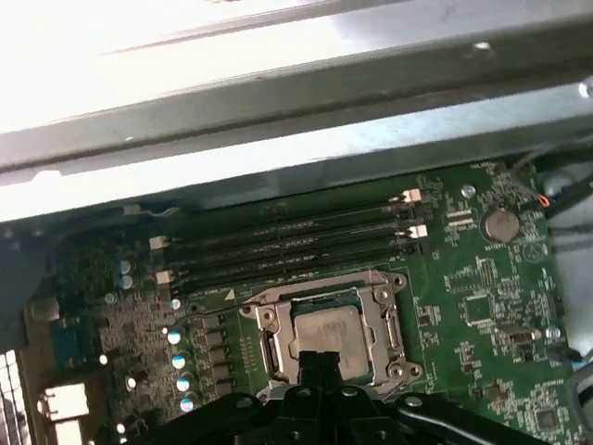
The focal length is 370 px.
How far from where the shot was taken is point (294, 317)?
219 millimetres

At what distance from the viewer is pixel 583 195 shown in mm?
231

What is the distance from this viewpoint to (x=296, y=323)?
21.6 cm

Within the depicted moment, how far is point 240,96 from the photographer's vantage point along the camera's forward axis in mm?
75

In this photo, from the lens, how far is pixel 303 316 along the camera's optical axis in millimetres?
216

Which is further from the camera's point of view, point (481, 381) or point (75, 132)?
point (481, 381)

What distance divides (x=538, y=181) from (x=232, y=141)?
23.9 cm

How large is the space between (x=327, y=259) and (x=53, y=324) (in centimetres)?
16.7

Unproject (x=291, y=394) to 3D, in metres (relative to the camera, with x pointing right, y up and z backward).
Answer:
(-0.001, -0.051, -0.112)

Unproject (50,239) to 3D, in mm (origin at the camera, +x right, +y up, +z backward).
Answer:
(-124, -7, -185)

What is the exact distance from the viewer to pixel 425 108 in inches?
2.97

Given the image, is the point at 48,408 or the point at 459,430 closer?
the point at 459,430

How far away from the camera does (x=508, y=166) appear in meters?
0.224

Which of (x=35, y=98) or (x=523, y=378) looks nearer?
(x=523, y=378)

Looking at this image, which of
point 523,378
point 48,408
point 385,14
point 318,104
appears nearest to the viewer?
point 318,104

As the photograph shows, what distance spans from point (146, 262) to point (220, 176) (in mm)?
170

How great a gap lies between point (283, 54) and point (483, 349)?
0.753 feet

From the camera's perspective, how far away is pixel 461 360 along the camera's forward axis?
224 millimetres

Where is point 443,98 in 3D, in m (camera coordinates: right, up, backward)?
(0.031, 0.027, -0.076)

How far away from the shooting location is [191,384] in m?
0.222

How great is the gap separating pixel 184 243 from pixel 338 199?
0.097 m

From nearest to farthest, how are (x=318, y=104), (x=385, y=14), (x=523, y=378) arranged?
(x=318, y=104) → (x=523, y=378) → (x=385, y=14)

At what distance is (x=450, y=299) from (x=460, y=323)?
0.050 feet
